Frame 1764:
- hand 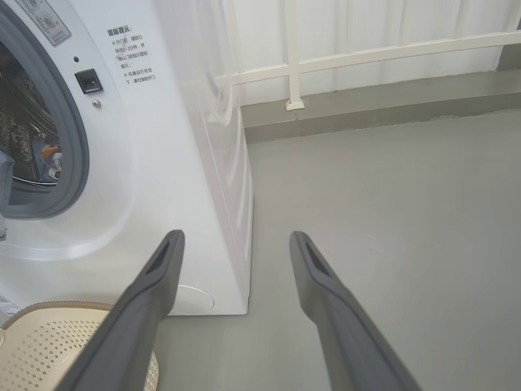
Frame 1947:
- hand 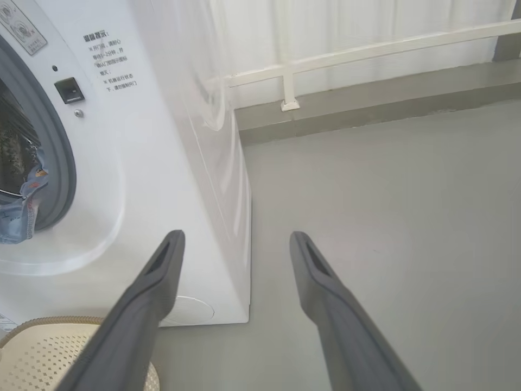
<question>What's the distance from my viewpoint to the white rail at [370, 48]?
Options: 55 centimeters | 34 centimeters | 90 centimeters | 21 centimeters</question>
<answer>90 centimeters</answer>
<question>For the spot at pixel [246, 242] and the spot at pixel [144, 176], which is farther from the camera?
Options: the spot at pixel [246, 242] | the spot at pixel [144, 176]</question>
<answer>the spot at pixel [246, 242]</answer>
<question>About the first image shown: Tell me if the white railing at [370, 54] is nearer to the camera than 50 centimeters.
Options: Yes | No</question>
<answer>No</answer>
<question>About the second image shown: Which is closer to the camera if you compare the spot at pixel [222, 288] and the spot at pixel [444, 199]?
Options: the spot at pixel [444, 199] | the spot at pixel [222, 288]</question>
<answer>the spot at pixel [222, 288]</answer>
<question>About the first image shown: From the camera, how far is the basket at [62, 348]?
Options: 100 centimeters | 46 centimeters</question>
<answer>46 centimeters</answer>
